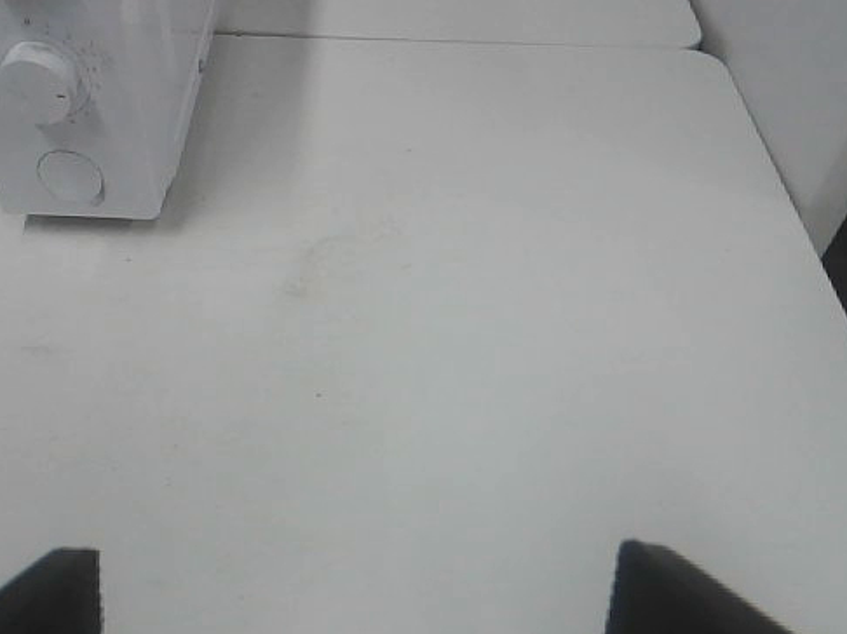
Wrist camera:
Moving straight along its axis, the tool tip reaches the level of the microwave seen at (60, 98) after 14.0 inches.
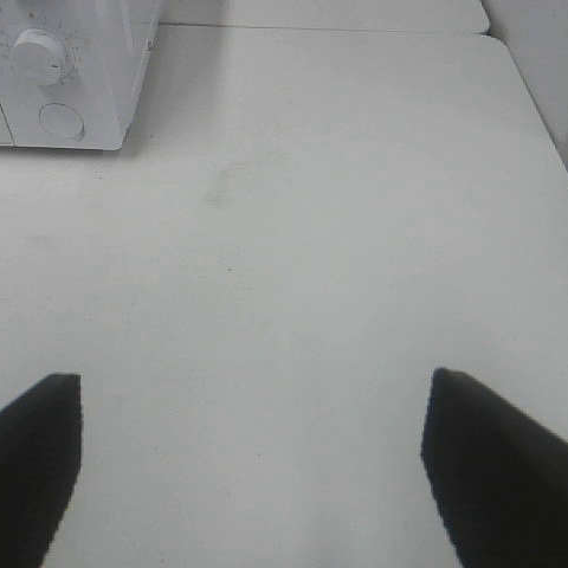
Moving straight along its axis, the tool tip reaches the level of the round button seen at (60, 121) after 15.7 inches.
